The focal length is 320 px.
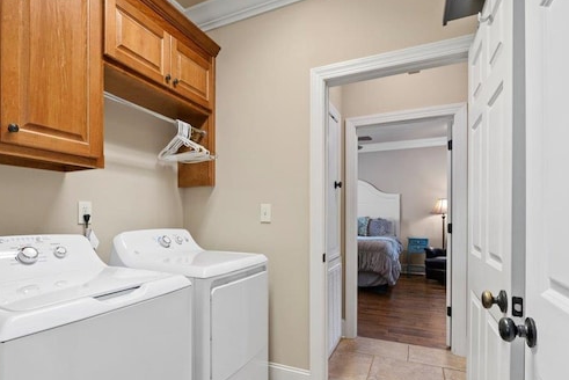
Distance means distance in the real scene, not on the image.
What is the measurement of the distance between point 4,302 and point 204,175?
1593 millimetres

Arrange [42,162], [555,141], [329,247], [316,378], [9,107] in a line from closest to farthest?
[555,141] → [9,107] → [42,162] → [316,378] → [329,247]

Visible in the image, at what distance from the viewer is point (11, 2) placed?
114 centimetres

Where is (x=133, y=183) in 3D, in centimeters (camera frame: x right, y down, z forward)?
(-100, -4, 205)

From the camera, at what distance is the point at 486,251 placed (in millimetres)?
1301

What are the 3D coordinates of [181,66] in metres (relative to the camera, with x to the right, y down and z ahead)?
(-0.65, -0.77, 2.01)

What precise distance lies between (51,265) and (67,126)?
0.60 m

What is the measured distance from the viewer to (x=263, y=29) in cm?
231

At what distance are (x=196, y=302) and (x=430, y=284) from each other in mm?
5033

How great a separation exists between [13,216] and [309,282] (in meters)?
1.64

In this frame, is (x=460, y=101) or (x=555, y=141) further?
(x=460, y=101)

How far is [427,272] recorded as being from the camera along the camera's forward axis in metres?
5.74

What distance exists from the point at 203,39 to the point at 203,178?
0.94m

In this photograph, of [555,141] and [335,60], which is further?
[335,60]

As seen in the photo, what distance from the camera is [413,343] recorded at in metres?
2.99

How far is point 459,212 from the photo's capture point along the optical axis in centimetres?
289

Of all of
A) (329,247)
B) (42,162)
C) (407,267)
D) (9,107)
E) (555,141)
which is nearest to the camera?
(555,141)

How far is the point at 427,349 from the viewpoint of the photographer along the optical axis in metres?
2.87

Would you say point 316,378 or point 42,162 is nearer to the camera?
point 42,162

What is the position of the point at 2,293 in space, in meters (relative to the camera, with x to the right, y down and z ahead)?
(-0.89, 0.33, 0.91)

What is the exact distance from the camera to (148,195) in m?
2.15

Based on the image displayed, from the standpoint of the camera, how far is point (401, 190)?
22.5ft

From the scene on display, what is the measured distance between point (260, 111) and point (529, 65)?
1631 mm
